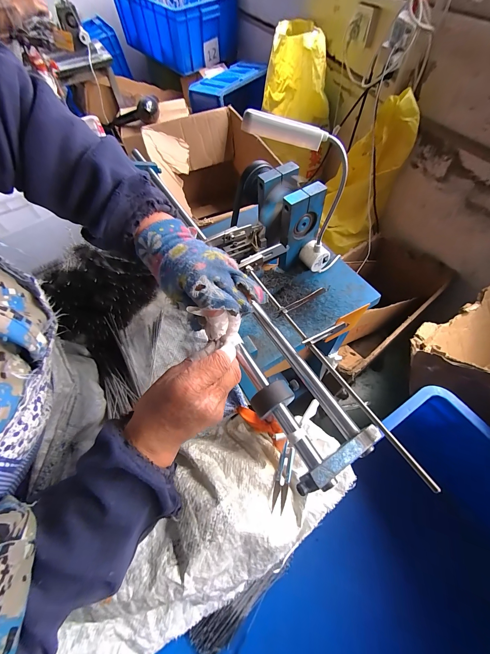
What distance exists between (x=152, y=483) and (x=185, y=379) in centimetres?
8.9

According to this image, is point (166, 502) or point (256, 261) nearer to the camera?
point (166, 502)

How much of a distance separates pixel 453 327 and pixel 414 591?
1.836ft

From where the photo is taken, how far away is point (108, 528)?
0.209m

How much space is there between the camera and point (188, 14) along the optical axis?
4.299 ft

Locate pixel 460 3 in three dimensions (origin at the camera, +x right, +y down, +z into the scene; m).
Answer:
(0.503, -0.757, 0.619)

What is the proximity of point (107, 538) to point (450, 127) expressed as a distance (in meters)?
1.138

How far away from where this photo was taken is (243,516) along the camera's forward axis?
11.73 inches

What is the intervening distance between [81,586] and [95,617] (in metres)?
0.126

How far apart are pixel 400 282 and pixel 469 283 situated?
0.655 ft

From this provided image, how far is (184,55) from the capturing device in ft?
4.726

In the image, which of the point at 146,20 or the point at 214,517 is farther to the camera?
the point at 146,20

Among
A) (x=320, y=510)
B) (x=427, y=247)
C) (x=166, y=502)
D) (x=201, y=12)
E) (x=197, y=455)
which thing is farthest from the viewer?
(x=201, y=12)

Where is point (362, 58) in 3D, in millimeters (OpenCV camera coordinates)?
(399, -908, 896)

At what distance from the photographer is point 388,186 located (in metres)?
0.916

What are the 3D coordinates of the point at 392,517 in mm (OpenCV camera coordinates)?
(327, 421, 586)

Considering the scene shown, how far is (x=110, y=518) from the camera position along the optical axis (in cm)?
20.9

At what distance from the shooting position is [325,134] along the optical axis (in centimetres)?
28.0

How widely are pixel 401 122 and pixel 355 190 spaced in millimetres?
251

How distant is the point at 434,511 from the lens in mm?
565

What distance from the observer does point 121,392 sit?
0.386 meters

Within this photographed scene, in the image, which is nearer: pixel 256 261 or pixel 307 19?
pixel 256 261

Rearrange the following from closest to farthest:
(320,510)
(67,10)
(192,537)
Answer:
(192,537) < (320,510) < (67,10)
